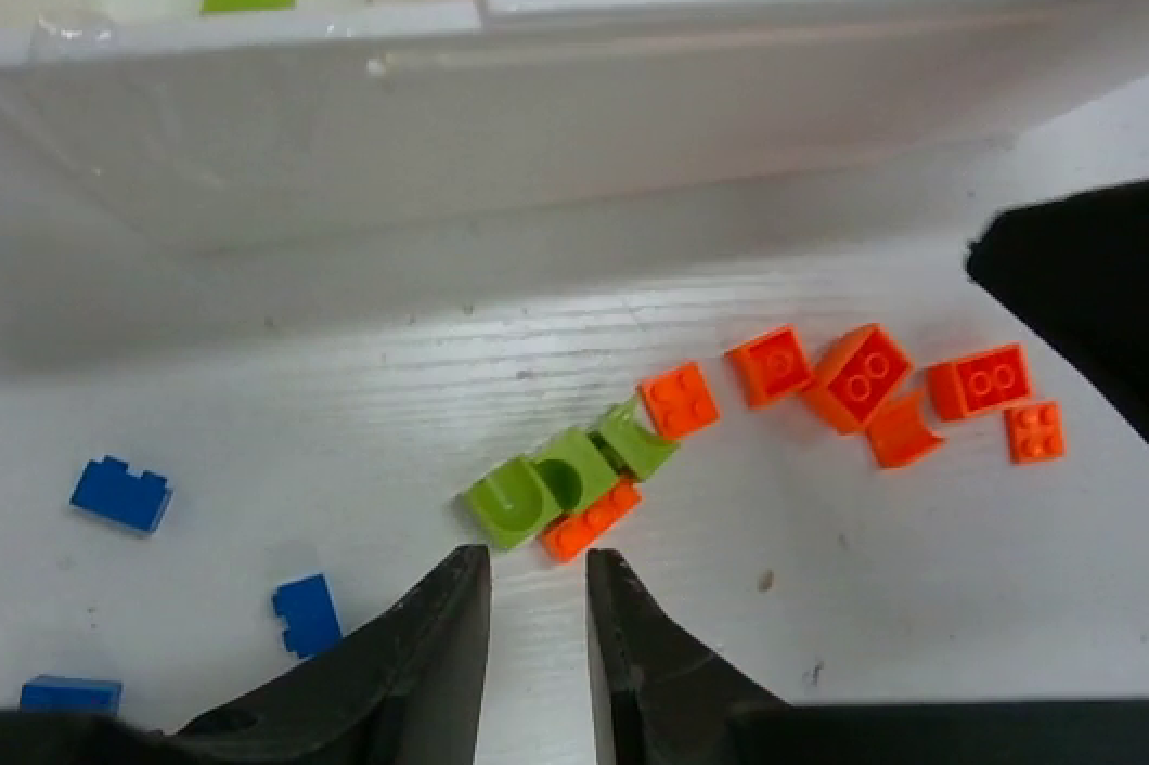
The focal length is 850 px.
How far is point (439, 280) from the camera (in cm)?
19.5
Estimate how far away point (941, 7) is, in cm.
13.0
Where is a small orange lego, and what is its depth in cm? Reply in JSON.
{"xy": [679, 402], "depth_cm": 20.7}
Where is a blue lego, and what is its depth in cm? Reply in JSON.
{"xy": [126, 499], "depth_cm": 16.8}
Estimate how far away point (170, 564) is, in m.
0.18
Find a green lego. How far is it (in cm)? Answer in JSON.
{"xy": [512, 503], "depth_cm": 18.6}
